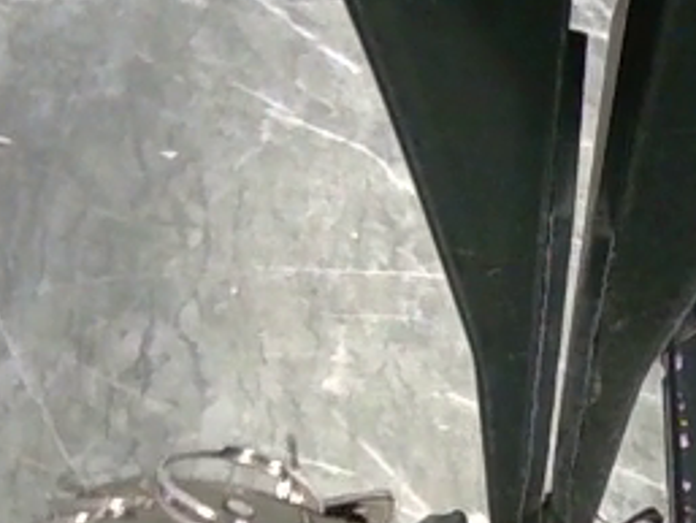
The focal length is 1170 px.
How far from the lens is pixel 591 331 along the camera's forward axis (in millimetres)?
127

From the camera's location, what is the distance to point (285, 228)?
0.513 metres

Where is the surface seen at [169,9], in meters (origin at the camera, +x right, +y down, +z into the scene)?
(-0.078, -0.116, 0.601)

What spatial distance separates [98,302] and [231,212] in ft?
0.219

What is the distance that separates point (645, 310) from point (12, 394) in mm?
372

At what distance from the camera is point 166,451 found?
0.445m

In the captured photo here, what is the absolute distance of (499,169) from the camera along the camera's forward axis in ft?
0.371

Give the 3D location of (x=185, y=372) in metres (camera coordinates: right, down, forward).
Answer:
(-0.058, 0.043, 0.467)

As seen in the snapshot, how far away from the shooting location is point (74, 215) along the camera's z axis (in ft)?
1.695

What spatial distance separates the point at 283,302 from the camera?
0.489 m

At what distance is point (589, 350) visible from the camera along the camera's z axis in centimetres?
12.9

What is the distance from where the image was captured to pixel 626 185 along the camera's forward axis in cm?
11.1

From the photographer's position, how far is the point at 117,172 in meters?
0.532

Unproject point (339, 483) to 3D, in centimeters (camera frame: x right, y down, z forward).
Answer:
(-0.2, 8.1, 43.5)
